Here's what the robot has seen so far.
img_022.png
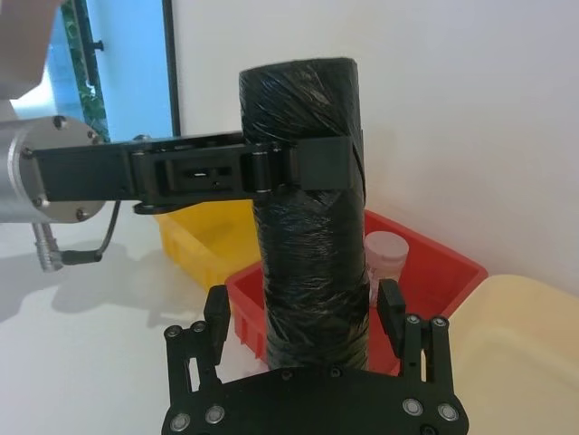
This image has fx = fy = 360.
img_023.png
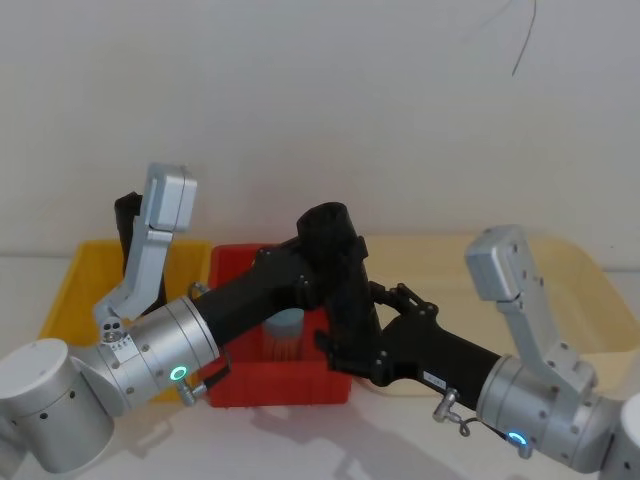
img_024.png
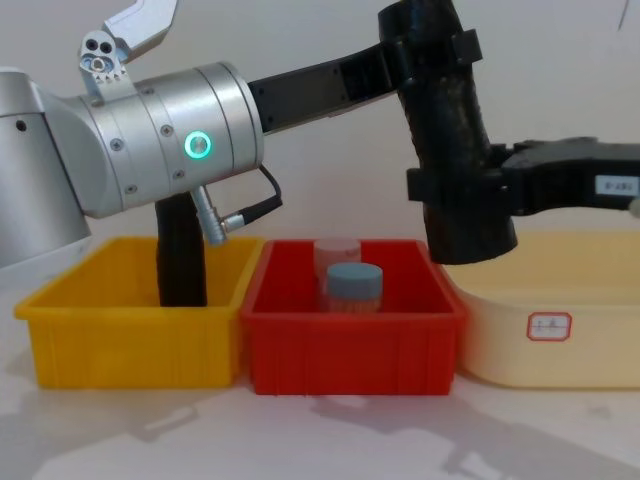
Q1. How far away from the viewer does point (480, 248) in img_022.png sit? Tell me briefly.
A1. Approximately 44.9 centimeters.

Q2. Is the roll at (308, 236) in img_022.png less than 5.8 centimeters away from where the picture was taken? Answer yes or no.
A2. no

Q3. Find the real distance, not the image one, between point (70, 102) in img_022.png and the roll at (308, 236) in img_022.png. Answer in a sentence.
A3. I get 237.2 centimeters.

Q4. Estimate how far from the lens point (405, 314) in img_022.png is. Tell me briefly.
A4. Maybe 15.2 centimeters.

